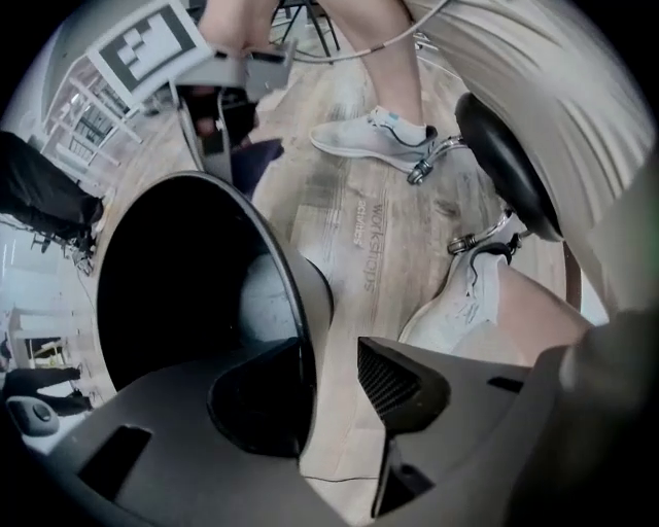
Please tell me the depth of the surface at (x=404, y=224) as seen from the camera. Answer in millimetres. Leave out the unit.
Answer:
321
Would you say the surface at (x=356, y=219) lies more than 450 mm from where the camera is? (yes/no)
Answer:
No.
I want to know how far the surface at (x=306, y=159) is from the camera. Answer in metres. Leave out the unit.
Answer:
0.35
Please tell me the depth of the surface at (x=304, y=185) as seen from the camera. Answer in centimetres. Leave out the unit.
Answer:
34
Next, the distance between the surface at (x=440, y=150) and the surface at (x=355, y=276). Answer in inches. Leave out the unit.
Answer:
13
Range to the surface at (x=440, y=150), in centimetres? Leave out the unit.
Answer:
25
